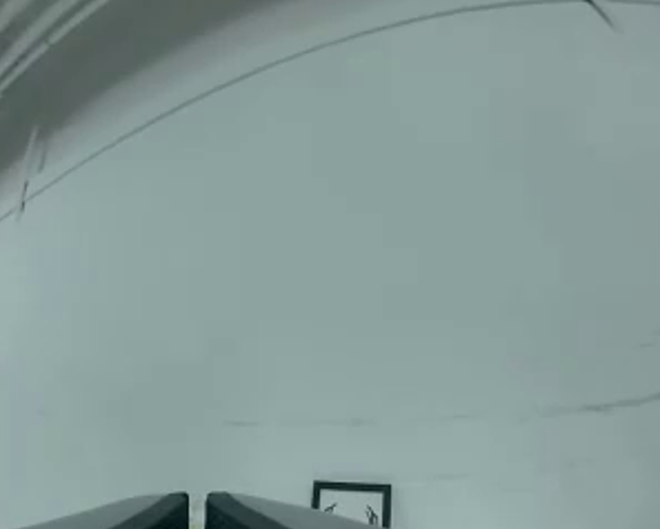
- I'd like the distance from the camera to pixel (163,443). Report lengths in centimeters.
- 68.8cm
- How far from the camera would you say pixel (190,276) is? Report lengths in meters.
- 0.859m
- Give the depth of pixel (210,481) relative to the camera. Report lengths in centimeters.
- 63.6cm
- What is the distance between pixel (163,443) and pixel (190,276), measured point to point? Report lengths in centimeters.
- 45.6cm
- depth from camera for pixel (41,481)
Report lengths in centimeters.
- 69.2cm
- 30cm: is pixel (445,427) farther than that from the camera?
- yes
